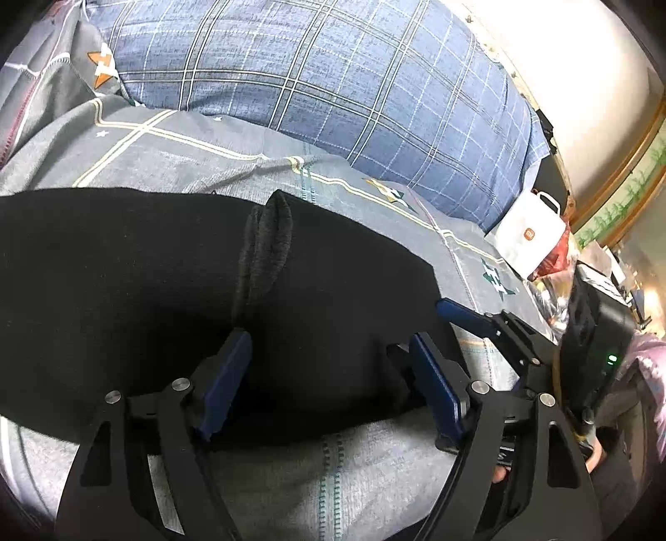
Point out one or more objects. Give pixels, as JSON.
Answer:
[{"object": "pale wall", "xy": [583, 63]}]

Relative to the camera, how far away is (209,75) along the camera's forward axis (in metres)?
0.25

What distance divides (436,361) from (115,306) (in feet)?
0.45

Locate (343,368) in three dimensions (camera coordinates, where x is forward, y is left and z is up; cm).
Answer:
(13.1, -0.7, -5.1)

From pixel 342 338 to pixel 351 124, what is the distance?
37.1 centimetres

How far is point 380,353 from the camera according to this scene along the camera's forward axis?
14.8 centimetres

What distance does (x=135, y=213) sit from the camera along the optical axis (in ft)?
0.35

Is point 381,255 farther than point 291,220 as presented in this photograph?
Yes

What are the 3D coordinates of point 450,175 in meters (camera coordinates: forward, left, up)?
(0.494, -0.267, 0.216)

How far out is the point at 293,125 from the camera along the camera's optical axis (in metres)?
0.36

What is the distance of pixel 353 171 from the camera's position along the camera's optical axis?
0.37 m

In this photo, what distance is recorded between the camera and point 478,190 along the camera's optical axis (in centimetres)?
54.4

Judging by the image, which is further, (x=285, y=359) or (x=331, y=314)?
(x=331, y=314)

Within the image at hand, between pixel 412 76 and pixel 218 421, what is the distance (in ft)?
1.71

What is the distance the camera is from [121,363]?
0.07 metres

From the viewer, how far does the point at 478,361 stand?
23.8 cm

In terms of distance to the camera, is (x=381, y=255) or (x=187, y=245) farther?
(x=381, y=255)

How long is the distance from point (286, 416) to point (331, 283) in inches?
3.04
